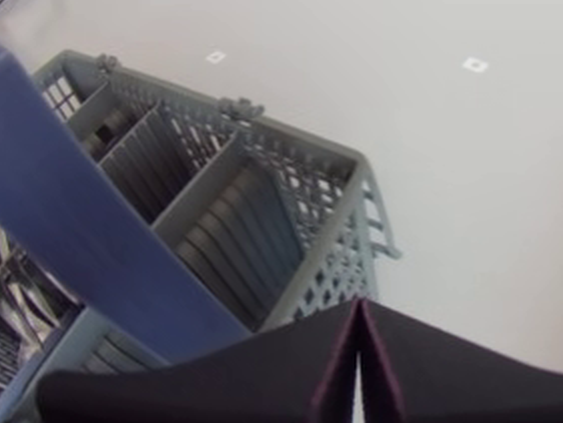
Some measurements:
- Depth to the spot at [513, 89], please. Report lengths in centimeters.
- It's about 29.9 centimeters away.
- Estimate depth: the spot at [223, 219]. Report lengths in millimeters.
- Approximately 164 millimeters.
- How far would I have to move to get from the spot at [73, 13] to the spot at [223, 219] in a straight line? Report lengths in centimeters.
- Approximately 62.6 centimeters.
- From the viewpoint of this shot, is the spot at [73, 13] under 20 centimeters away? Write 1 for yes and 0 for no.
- 0
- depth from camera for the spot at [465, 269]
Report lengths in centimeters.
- Maybe 23.1 centimeters.
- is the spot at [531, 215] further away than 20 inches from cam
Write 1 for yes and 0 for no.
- 0
